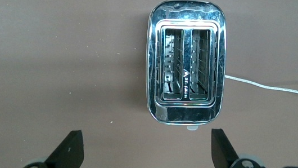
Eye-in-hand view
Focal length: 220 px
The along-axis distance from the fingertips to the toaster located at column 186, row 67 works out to 26.4 cm.
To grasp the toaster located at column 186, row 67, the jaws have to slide right.
